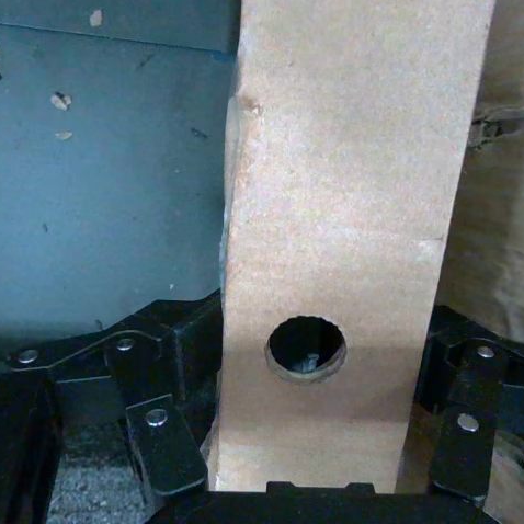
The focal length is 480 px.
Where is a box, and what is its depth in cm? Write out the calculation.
Location: (349, 195)
Endpoints: (227, 228), (443, 255)
Size in the image = sqrt((443 - 227)^2 + (255 - 228)^2) = 218 px
Real size: about 5.1 cm
Depth = focal length * real size / size in the image = 480 * 5.1 / 218 = 11.2 cm
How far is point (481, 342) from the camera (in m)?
0.115
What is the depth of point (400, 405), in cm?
12.3
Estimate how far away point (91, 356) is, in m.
0.111
